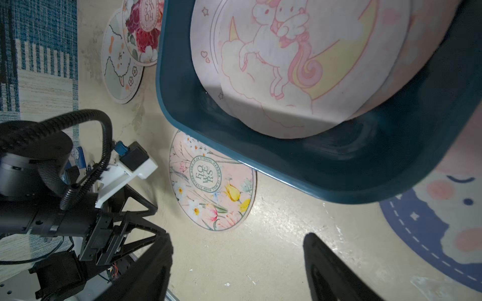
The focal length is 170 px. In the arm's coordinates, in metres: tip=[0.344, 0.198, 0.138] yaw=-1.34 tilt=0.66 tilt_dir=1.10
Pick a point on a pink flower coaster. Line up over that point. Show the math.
Pink flower coaster: pixel (211, 182)
Going straight down, the gripper lands at: (292, 188)
Gap right in the picture: about -0.127 m
Gap up in the picture: about -0.009 m, ignoring height (the point only appears above the landing spot because of the viewpoint)
Picture right, in the arm's axes = (cos(yaw), sin(yaw)) = (cos(-1.34), sin(-1.34)) = (0.229, -0.973)
Picture up, in the arm's axes = (-sin(yaw), cos(yaw)) = (0.973, 0.229)
Move = gap right * picture right + gap up * picture up = -0.127 * (0.229, -0.973) + (-0.009) * (0.973, 0.229) = (-0.038, 0.122) m
Target = tip + move = (0.344, 0.198) + (-0.038, 0.122) = (0.306, 0.320) m
Length of the move = sqrt((-0.038)^2 + 0.122^2) = 0.128 m
Lined up already (within 0.02 m)? 0.128 >= 0.02, so no
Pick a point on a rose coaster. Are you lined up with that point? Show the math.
Rose coaster: pixel (142, 33)
Going straight down, the gripper lands at: (292, 188)
Gap right in the picture: about -0.284 m
Gap up in the picture: about 0.241 m
Picture right, in the arm's axes = (cos(yaw), sin(yaw)) = (cos(-1.34), sin(-1.34)) = (0.229, -0.973)
Picture up, in the arm's axes = (-sin(yaw), cos(yaw)) = (0.973, 0.229)
Move = gap right * picture right + gap up * picture up = -0.284 * (0.229, -0.973) + 0.241 * (0.973, 0.229) = (0.169, 0.332) m
Target = tip + move = (0.344, 0.198) + (0.169, 0.332) = (0.513, 0.530) m
Length of the move = sqrt(0.169^2 + 0.332^2) = 0.373 m
Lined up (within 0.02 m)? 0.373 >= 0.02, so no
